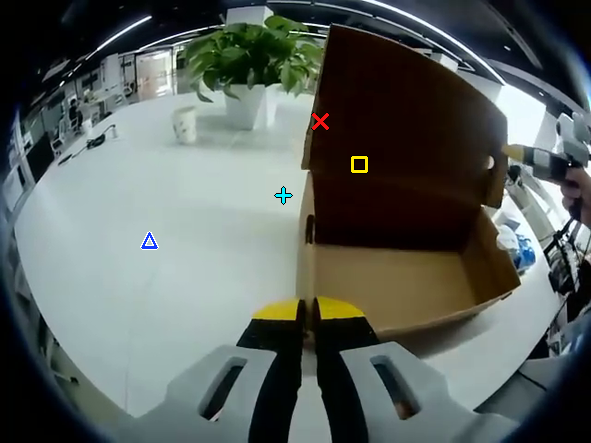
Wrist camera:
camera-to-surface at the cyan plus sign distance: 0.31 m
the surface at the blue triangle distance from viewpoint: 0.21 m
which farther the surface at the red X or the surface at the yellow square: The surface at the yellow square
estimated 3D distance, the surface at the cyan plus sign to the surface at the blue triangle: 0.22 m
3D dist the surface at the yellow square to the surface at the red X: 0.06 m
